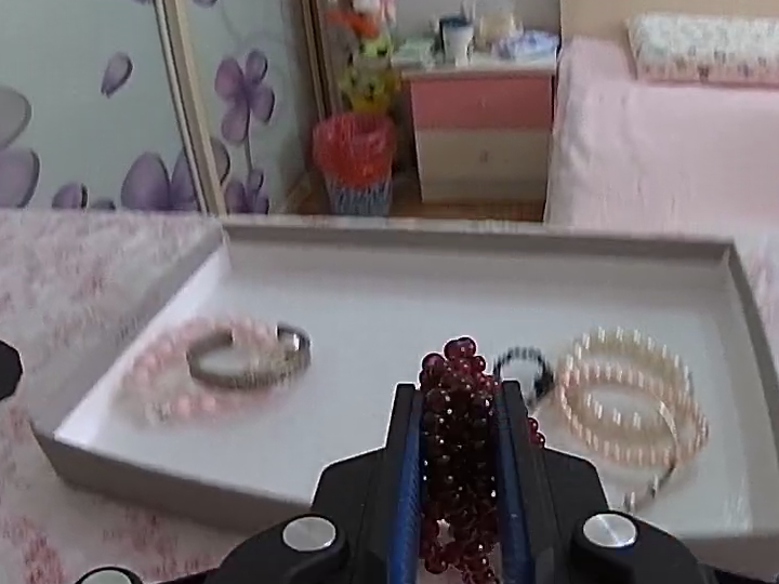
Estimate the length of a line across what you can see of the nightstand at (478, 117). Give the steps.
Real size ≈ 45.5 cm
Opposite edges: (477, 57), (481, 200)
Apparent size = √((481 - 477)² + (200 - 57)²) = 143 px
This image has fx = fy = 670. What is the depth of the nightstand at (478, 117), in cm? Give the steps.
Distance = focal length × real size / apparent size = 670 × 45.5 / 143 = 213.2 cm
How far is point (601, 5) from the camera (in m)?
2.048
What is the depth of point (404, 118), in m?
2.179
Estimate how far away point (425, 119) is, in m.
2.048
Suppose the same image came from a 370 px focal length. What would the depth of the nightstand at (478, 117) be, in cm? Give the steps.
Distance = focal length × real size / apparent size = 370 × 45.5 / 143 = 117.7 cm
